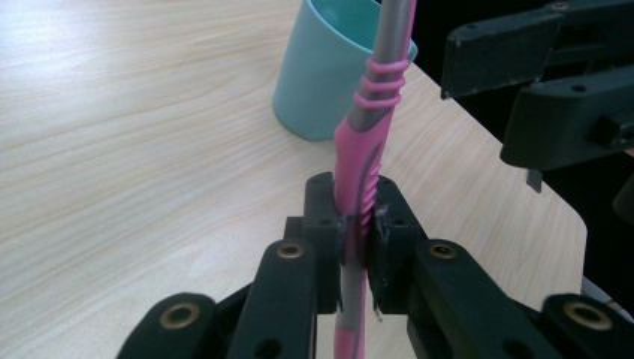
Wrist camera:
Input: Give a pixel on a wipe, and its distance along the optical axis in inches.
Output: I can't spot any wipe.
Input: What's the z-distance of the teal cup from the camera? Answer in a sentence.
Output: I'd estimate 8.8 inches.
